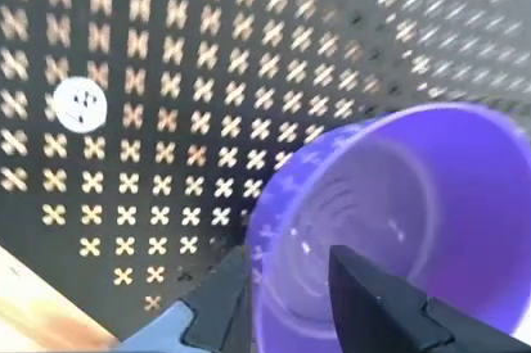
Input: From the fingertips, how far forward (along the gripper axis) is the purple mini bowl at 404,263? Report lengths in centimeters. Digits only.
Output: 7.7
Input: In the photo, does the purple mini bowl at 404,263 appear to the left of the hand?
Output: No
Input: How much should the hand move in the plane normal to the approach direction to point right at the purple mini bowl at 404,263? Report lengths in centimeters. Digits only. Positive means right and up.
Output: 5.7, -4.2
